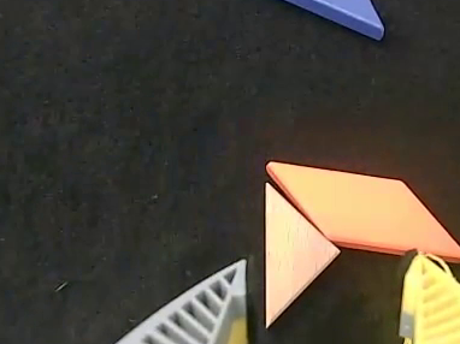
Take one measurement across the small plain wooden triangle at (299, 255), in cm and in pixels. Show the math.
Real size ~ 2.3 cm
Edges: (265, 255), (336, 255)
Size in pixels = 336 - 265 = 71 px
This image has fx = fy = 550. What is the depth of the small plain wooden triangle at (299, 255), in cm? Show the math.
Distance from the camera = focal length * real size / size in pixels = 550 * 2.3 / 71 = 17.8 cm
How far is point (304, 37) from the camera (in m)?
0.218
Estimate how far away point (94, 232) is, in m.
0.184
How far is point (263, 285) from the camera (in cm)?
18.0
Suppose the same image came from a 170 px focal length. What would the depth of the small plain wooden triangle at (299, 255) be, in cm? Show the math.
Distance from the camera = focal length * real size / size in pixels = 170 * 2.3 / 71 = 5.5 cm
